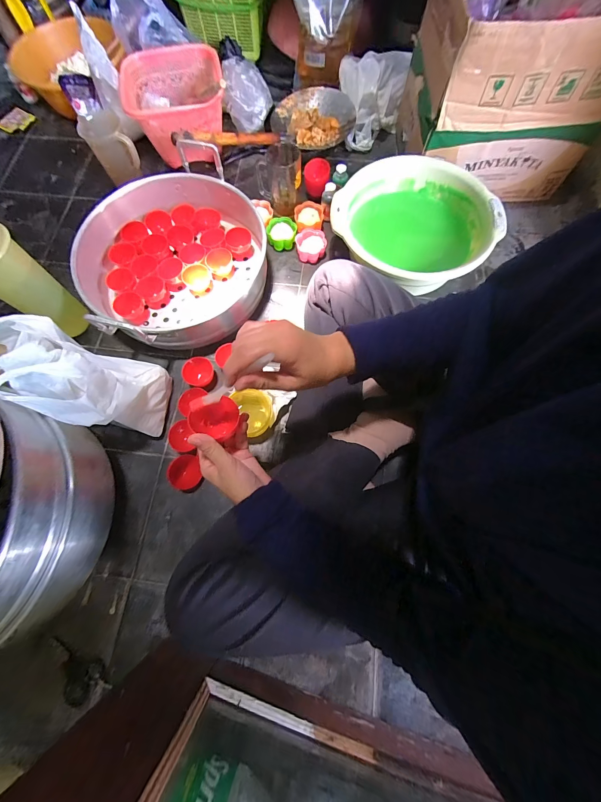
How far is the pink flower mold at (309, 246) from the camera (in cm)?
66.8
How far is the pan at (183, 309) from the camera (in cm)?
60.9
